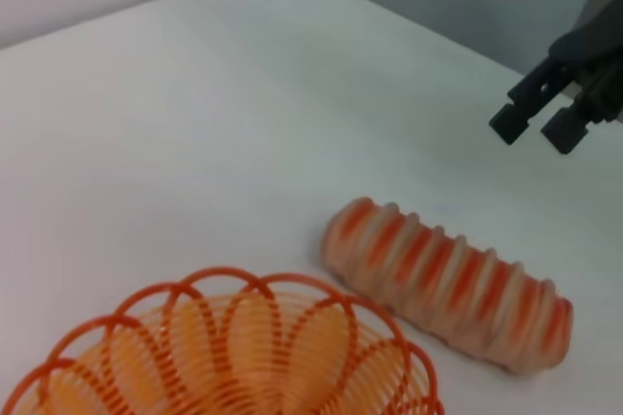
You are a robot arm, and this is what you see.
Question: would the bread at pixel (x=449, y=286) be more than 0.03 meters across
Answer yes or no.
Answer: yes

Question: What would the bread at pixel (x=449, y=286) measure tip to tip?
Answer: 14.0 centimeters or so.

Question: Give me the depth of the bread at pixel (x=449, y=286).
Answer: Maybe 44.1 centimeters.

